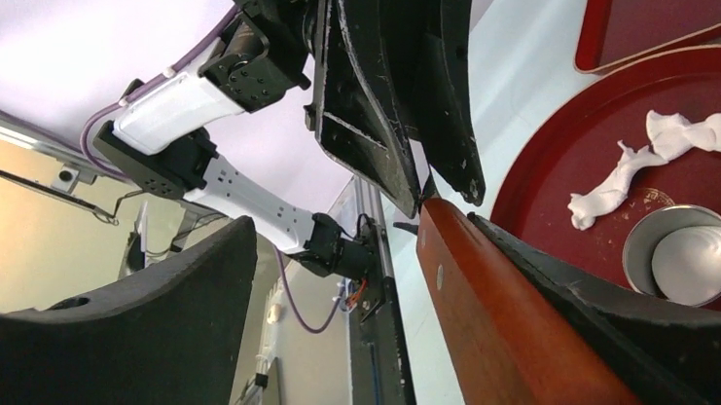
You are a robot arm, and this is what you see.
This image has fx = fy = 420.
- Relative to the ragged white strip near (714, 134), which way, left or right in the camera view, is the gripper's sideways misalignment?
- left
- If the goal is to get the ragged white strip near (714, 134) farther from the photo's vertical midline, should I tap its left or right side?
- left
